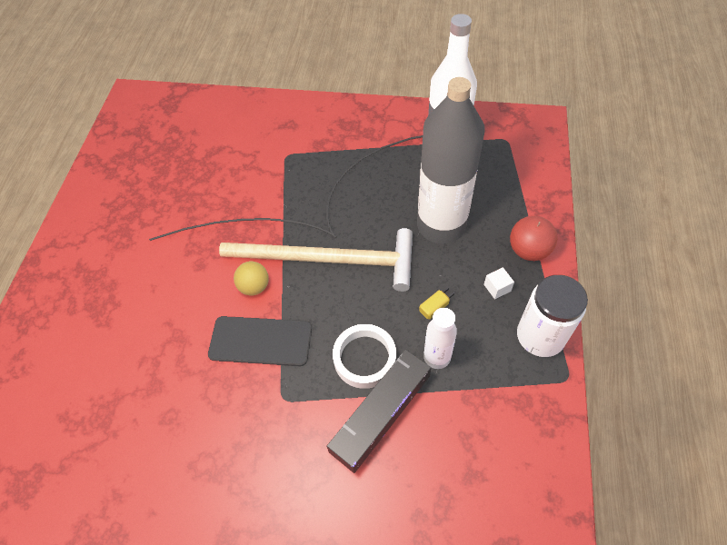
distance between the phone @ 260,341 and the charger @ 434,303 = 28cm.
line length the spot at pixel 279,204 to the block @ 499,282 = 42cm.
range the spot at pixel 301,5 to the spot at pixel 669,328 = 207cm.
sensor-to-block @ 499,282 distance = 93cm.
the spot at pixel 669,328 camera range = 176cm.
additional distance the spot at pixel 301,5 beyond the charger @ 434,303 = 174cm.
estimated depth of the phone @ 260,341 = 92cm.
